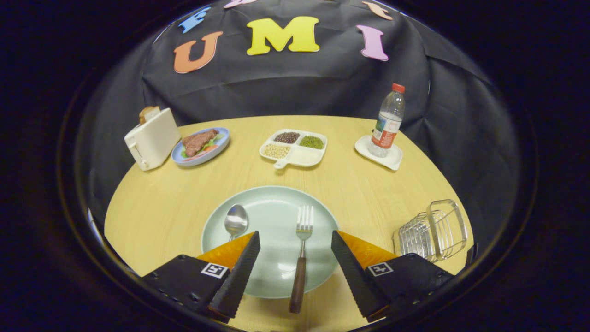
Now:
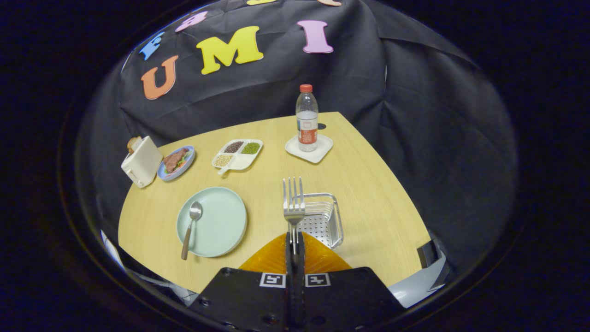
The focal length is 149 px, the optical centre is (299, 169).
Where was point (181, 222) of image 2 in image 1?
[210, 234]
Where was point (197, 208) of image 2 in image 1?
[240, 216]
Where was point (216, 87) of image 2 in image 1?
[261, 71]
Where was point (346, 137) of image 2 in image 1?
[406, 147]
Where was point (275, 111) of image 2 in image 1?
[323, 109]
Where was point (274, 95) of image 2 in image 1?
[324, 92]
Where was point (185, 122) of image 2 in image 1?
[214, 104]
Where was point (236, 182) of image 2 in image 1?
[300, 182]
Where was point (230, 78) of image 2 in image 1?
[278, 64]
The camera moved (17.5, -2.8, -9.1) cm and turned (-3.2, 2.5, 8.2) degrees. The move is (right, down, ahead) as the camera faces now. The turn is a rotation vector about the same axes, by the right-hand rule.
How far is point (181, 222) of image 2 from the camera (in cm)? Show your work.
Match in image 1: (210, 234)
Lens distortion: too large to triangulate
Estimated depth: about 26.8 cm
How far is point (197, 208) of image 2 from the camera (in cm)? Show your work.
Match in image 1: (240, 216)
Lens distortion: too large to triangulate
Estimated depth: about 31.4 cm
